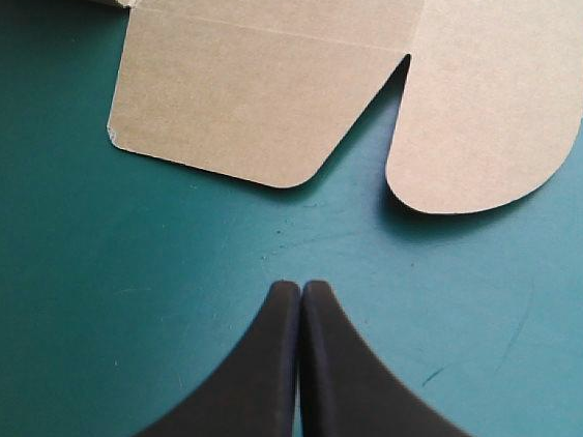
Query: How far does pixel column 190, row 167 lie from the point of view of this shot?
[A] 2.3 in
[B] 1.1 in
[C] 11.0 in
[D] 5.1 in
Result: C
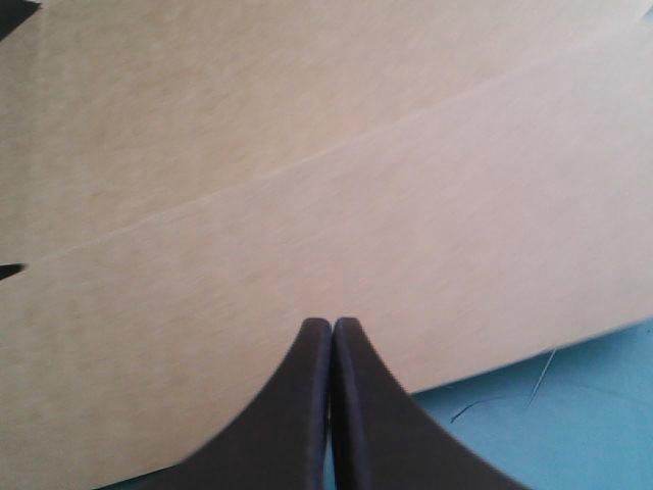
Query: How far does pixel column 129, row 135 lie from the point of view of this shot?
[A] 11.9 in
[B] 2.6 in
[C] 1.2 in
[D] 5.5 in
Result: A
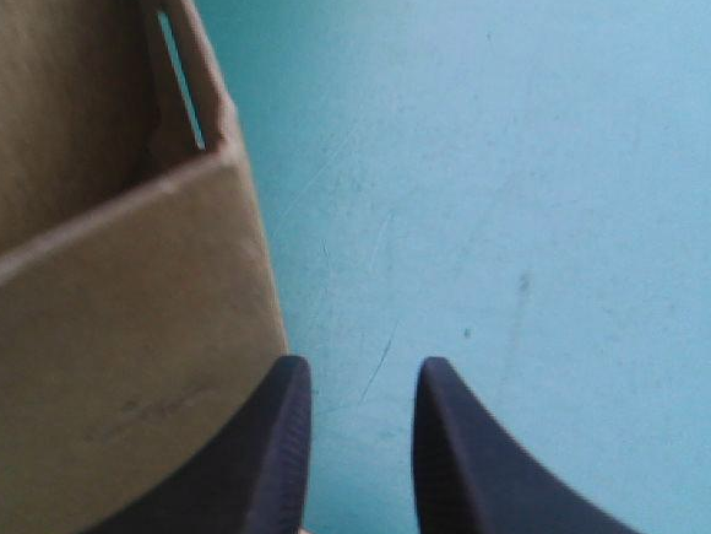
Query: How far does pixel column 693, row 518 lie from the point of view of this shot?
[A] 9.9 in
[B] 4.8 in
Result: A
